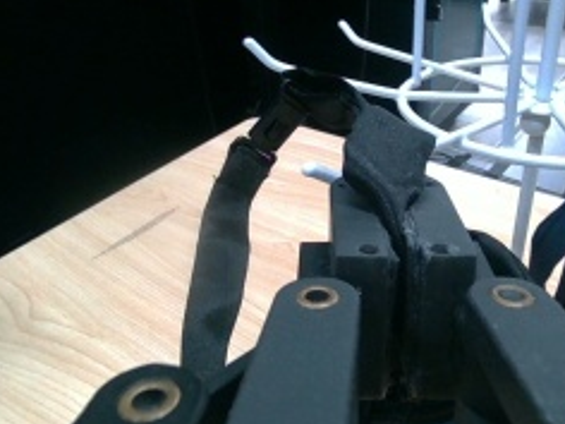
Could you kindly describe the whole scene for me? In the foreground, a dark mechanical gripper with brass-coloured rings grasps a black strap that loops up and hangs down to the left. Behind it is a light wood-grain surface with a white wire rack that has upturned prongs. The upper left background is very dark, while the upper right is brighter.
Is point [32, 180] further away from the camera than point [537, 398]? yes
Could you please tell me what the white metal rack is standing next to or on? A light wooden surface
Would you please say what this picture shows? A dark gripper holds a black strap with a buckle-like piece above a light wooden surface, with a white wire rack behind it.
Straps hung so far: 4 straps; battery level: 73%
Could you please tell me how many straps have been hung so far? 4 straps
